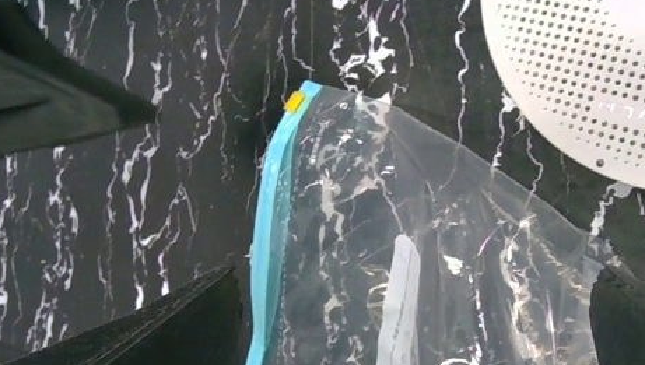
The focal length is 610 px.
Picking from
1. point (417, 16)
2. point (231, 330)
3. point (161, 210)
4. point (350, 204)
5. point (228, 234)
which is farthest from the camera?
point (161, 210)

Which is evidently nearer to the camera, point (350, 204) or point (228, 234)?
point (350, 204)

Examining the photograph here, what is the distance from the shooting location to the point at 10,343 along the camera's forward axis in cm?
67.1

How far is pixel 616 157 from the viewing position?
0.794ft

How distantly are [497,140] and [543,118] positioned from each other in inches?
3.28

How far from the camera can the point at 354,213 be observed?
0.407 metres

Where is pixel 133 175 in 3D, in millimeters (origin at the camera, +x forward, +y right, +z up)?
(553, -158, 6)

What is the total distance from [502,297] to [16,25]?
1.170ft

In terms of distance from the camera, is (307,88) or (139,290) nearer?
(307,88)

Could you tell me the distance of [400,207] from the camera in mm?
385

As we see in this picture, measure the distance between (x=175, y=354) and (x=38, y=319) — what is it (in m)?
0.591

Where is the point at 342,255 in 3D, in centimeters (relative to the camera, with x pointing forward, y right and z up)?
(41.2, 1.5, -4.9)

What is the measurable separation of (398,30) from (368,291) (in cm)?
17.1

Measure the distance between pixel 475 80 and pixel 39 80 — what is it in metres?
0.236

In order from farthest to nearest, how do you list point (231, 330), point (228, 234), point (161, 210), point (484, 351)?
point (161, 210) → point (228, 234) → point (484, 351) → point (231, 330)

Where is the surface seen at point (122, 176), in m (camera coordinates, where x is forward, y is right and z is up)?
(0.562, -0.170, 0.004)

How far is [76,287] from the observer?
1.970 ft

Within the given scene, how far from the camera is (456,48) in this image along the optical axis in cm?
36.3

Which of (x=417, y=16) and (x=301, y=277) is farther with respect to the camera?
(x=301, y=277)

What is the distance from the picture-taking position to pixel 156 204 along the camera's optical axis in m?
0.533

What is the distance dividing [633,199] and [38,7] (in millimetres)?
592

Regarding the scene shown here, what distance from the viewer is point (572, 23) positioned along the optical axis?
255 millimetres

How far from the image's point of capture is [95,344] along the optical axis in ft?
0.325
